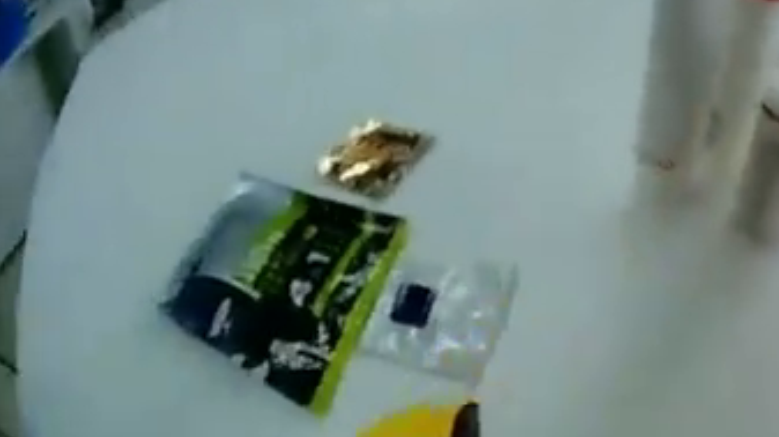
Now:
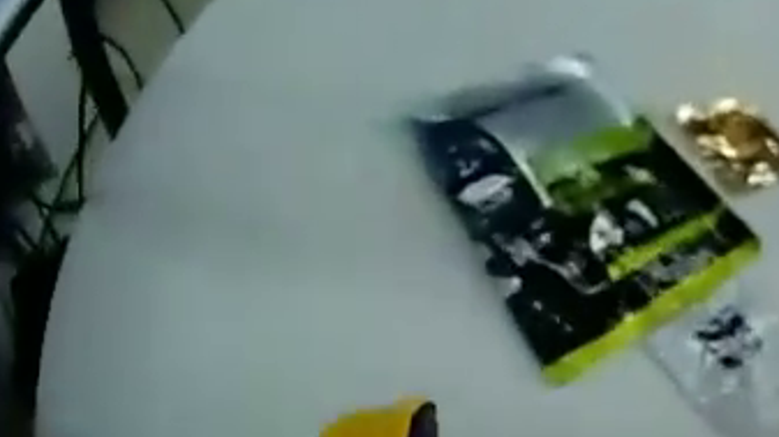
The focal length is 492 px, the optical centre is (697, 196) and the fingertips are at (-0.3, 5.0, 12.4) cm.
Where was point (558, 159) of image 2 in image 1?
[252, 260]
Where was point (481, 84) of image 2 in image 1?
[191, 244]
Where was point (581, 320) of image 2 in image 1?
[316, 360]
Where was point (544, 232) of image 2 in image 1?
[267, 317]
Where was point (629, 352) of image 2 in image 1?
[356, 361]
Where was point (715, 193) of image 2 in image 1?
[363, 207]
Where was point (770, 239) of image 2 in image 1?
[417, 214]
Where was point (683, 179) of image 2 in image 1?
[337, 214]
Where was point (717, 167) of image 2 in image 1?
[361, 187]
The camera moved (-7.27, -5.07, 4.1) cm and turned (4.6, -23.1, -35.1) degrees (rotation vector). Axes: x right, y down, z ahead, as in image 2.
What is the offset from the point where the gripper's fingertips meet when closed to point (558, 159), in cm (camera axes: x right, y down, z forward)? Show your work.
Same point in image 1: (252, 260)
Lens distortion: too large to triangulate
Depth: about 22.5 cm
Right of the camera: about -6.6 cm
Down from the camera: about -1.7 cm
Offset = (right, down, depth) - fingertips = (-6.6, -1.7, 22.5) - (-0.3, 5.0, 12.4) = (-6.3, -6.7, 10.1) cm
Between the fingers? no
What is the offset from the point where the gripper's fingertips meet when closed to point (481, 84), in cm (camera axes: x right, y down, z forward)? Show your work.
Same point in image 1: (191, 244)
Lens distortion: too large to triangulate
Depth: about 24.2 cm
Right of the camera: about -11.7 cm
Down from the camera: about -6.0 cm
Offset = (right, down, depth) - fingertips = (-11.7, -6.0, 24.2) - (-0.3, 5.0, 12.4) = (-11.4, -11.0, 11.8) cm
Between the fingers? no
